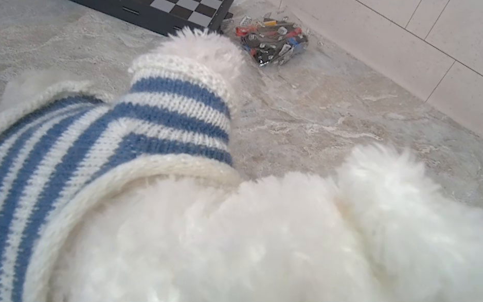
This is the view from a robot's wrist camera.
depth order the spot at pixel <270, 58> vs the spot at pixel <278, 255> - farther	the spot at pixel <270, 58>
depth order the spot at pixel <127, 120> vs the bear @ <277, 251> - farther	the spot at pixel <127, 120>
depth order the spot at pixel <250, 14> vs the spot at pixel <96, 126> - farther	the spot at pixel <250, 14>
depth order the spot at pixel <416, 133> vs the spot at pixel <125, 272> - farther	the spot at pixel <416, 133>
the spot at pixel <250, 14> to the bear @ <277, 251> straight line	59.7 centimetres
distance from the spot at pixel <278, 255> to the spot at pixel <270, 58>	45.8 centimetres
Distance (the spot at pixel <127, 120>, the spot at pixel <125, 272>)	5.4 centimetres
